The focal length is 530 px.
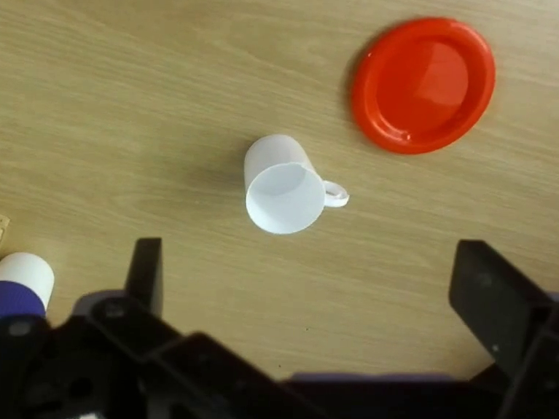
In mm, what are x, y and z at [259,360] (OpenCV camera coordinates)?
(-28, 195, 700)

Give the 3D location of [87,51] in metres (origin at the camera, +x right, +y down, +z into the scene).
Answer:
(-0.183, -0.151, 0.489)

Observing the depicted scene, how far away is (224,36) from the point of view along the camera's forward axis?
0.50m

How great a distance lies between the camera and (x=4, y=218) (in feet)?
1.82

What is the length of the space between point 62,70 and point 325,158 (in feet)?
0.92

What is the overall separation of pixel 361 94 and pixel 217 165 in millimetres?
161

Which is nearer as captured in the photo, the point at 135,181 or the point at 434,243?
the point at 135,181

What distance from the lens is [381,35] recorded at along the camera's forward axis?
0.52 metres

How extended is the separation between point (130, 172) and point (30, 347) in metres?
0.47

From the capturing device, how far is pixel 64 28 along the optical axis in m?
0.48

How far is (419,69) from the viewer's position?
21.10 inches

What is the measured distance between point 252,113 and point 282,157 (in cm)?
7.3

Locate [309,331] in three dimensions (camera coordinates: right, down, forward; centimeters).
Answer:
(3.6, 15.3, 68.5)

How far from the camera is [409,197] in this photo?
610 millimetres

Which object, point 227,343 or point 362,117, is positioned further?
point 227,343

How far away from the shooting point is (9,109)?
504 mm

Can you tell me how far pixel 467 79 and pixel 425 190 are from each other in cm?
12.6

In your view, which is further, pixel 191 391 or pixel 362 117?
pixel 362 117

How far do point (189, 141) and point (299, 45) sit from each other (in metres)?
0.14

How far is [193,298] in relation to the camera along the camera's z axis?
0.64 m

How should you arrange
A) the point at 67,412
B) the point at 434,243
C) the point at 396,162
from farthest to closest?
the point at 434,243
the point at 396,162
the point at 67,412

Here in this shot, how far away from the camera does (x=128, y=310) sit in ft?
0.37

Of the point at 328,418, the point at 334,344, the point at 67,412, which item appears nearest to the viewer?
the point at 328,418
